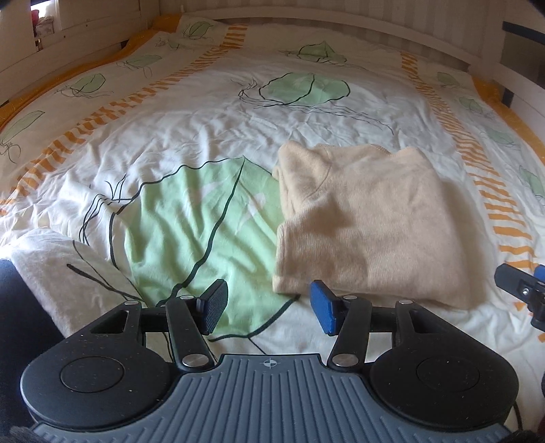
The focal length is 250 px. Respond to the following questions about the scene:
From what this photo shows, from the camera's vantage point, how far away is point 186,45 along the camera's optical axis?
0.889m

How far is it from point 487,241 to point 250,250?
0.983 ft

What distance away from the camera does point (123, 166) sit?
1.099 feet

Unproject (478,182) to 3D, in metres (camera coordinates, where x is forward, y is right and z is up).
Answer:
(0.326, 0.363, 0.078)

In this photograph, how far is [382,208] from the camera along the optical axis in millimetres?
220

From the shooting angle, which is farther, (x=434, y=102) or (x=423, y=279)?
(x=434, y=102)

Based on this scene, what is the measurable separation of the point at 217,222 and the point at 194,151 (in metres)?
0.158

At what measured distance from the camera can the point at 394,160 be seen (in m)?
0.286

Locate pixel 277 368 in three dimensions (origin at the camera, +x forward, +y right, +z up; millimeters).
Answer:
(60, 2, -37)

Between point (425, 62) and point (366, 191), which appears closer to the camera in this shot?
point (366, 191)

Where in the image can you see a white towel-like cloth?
[44, 266]

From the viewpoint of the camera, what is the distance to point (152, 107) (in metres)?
0.501

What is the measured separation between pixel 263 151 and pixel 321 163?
0.401ft

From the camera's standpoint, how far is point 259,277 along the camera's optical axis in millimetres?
212

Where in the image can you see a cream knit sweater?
(368, 225)

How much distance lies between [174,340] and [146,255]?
17.8 cm

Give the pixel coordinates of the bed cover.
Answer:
[191, 218]

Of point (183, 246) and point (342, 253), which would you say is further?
point (183, 246)

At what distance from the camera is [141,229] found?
250 mm

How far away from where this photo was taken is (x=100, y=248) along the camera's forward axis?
223 millimetres
